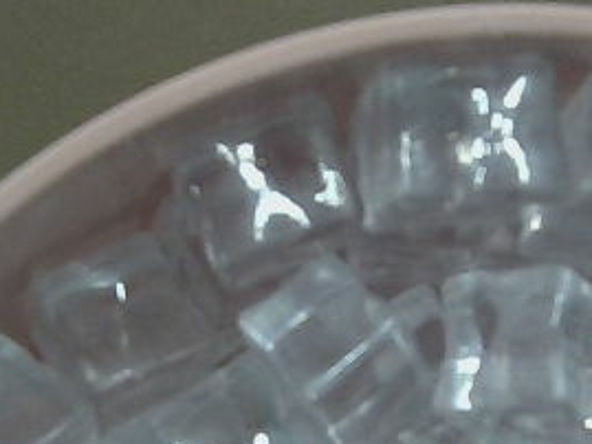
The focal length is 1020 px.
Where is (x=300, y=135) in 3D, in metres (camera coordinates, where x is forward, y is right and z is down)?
(0.135, 0.001, -0.011)

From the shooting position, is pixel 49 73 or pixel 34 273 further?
pixel 49 73

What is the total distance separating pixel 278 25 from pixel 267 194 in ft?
0.27

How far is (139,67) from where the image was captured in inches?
8.44

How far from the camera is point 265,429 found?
0.518ft

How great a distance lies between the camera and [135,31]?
21.4 cm

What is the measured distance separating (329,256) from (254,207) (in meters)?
0.01

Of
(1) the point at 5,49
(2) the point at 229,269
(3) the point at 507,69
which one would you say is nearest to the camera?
(3) the point at 507,69

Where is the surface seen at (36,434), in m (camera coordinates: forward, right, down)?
(0.151, -0.039, 0.032)

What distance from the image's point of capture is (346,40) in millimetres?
121

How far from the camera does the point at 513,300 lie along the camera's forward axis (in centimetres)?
15.4

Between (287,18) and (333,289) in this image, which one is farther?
(287,18)

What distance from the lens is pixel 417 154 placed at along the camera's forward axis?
0.14m

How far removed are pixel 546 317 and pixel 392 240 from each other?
0.091ft

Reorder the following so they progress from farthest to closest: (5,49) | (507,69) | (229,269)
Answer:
(5,49) → (229,269) → (507,69)

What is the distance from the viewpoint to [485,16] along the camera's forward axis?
0.398ft

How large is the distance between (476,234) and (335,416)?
0.04 m

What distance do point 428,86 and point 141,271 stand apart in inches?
1.97

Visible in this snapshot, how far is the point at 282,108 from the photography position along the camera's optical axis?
129 mm

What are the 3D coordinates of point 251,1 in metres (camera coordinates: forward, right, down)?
(0.214, -0.009, -0.046)

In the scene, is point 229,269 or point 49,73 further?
point 49,73

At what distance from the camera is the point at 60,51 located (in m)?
0.21
